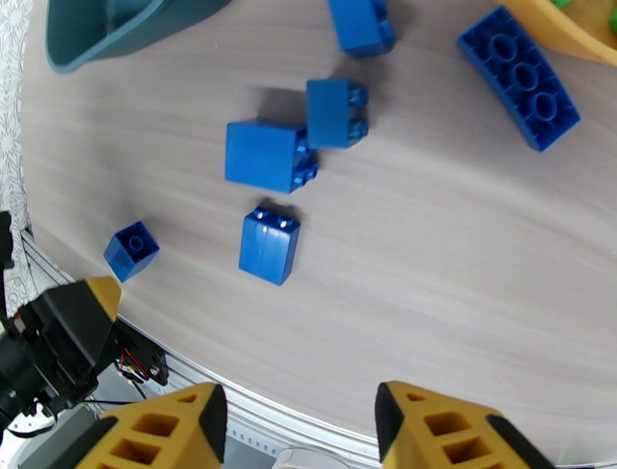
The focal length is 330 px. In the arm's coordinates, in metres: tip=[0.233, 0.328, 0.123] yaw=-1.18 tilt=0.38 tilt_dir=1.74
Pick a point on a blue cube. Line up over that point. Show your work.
Blue cube: at (270, 154)
Where the gripper would land: (380, 253)
Gap right in the image ≈ -0.052 m
Gap up in the image ≈ 0.058 m
Image right, in the arm's axes = (cos(yaw), sin(yaw)) = (cos(-1.18), sin(-1.18)) = (0.381, -0.925)
Image up, in the arm's axes = (-sin(yaw), cos(yaw)) = (0.925, 0.381)
Move = gap right × image right + gap up × image up = -0.052 × (0.381, -0.925) + 0.058 × (0.925, 0.381) = (0.034, 0.070) m
Goal = tip + move = (0.233, 0.328) + (0.034, 0.070) = (0.267, 0.398) m
Distance to move = √(0.034² + 0.070²) = 0.078 m
Lined up already (within 0.02 m)? 0.078 ≥ 0.02, so no
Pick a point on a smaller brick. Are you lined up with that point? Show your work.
Smaller brick: at (270, 244)
Where the gripper would land: (380, 253)
Gap right in the image ≈ -0.063 m
Gap up in the image ≈ 0.003 m
Image right, in the arm's axes = (cos(yaw), sin(yaw)) = (cos(-1.18), sin(-1.18)) = (0.381, -0.925)
Image up, in the arm's axes = (-sin(yaw), cos(yaw)) = (0.925, 0.381)
Move = gap right × image right + gap up × image up = -0.063 × (0.381, -0.925) + 0.003 × (0.925, 0.381) = (-0.021, 0.059) m
Goal = tip + move = (0.233, 0.328) + (-0.021, 0.059) = (0.212, 0.387) m
Distance to move = √((-0.021)² + 0.059²) = 0.063 m
Lined up (within 0.02 m)? 0.063 ≥ 0.02, so no
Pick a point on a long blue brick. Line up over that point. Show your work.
Long blue brick: at (518, 77)
Where the gripper would land: (380, 253)
Gap right in the image ≈ 0.065 m
Gap up in the image ≈ 0.104 m
Image right, in the arm's axes = (cos(yaw), sin(yaw)) = (cos(-1.18), sin(-1.18)) = (0.381, -0.925)
Image up, in the arm's axes = (-sin(yaw), cos(yaw)) = (0.925, 0.381)
Move = gap right × image right + gap up × image up = 0.065 × (0.381, -0.925) + 0.104 × (0.925, 0.381) = (0.121, -0.021) m
Goal = tip + move = (0.233, 0.328) + (0.121, -0.021) = (0.354, 0.307) m
Distance to move = √(0.121² + (-0.021)²) = 0.123 m
Lined up already (within 0.02 m)? 0.123 ≥ 0.02, so no
